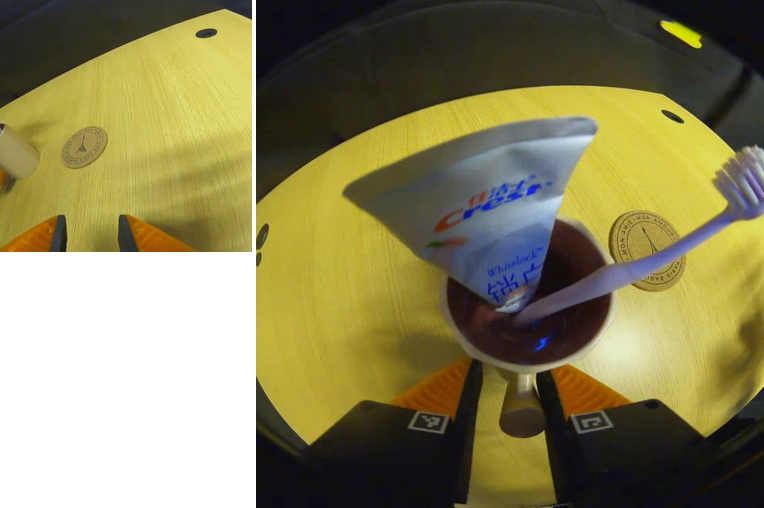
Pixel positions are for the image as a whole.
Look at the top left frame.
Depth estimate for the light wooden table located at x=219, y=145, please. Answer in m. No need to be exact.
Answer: Looks like 0.24 m.
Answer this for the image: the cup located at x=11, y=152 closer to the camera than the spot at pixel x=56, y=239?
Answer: no
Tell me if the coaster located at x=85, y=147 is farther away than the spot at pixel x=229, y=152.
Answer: yes
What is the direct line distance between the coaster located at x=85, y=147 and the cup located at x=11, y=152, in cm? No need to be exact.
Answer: I'd say 13 cm.
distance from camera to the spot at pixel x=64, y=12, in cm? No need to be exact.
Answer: That's 47 cm.
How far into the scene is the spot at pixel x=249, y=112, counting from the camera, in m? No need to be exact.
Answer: About 0.25 m.
